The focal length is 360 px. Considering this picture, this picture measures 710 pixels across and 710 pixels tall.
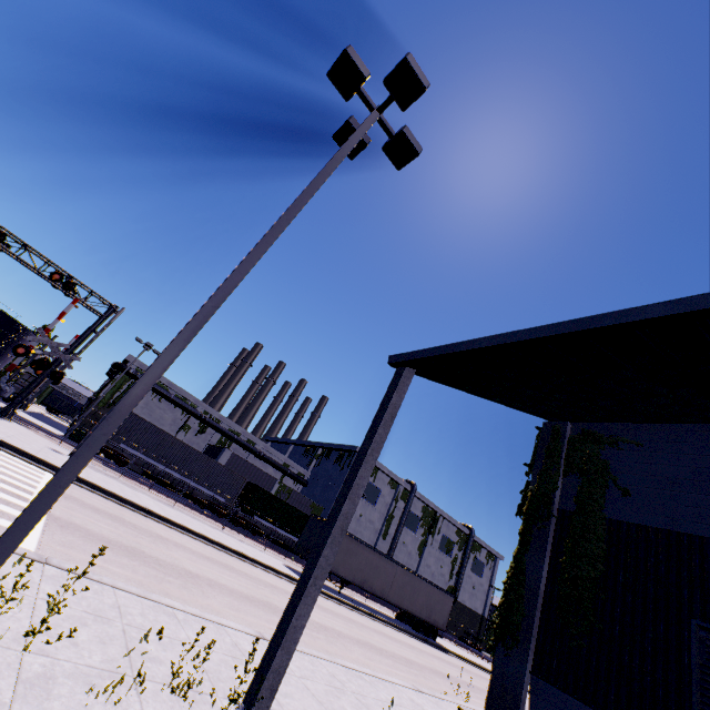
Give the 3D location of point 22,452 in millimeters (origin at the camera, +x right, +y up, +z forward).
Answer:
(-12803, -3741, 13680)

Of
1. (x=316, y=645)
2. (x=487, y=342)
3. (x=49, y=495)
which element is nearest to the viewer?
(x=49, y=495)

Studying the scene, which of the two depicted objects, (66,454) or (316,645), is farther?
(66,454)

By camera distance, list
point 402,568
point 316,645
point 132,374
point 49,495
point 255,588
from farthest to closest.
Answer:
point 132,374 → point 402,568 → point 255,588 → point 316,645 → point 49,495

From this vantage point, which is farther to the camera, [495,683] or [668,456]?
[668,456]

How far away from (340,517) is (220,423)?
48989 mm

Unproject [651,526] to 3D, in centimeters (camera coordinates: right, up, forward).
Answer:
(627, -362, 750)

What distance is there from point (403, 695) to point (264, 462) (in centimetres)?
4668

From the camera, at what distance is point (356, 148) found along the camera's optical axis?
841cm

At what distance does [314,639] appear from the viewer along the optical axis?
10523 millimetres

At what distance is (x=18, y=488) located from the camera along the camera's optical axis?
31.1 ft

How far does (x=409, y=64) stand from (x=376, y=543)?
5528 centimetres

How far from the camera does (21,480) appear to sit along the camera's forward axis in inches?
411

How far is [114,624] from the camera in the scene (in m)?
4.63

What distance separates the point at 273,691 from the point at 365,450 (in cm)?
322

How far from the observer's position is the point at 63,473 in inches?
147

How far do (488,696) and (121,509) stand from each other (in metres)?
14.0

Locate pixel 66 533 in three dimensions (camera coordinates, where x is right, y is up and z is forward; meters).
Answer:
(-6.54, -4.03, 8.03)

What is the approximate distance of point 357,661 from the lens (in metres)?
10.7

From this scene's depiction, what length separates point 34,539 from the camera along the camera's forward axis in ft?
22.2

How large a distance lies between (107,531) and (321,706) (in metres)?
7.79

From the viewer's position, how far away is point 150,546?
1094 cm

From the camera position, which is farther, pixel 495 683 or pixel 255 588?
pixel 255 588
